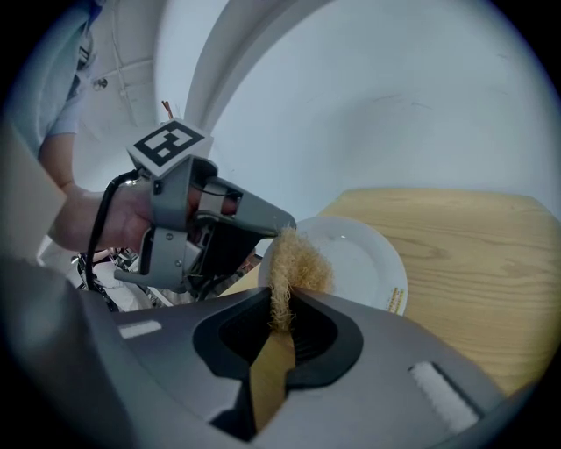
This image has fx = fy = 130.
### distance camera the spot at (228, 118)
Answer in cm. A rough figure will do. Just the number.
59

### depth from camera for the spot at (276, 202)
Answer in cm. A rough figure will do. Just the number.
72

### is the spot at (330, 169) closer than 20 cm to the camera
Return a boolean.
False

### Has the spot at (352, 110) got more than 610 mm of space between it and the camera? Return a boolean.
False

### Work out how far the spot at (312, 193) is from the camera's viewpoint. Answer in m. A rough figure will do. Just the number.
0.52

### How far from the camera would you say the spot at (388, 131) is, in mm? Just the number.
235

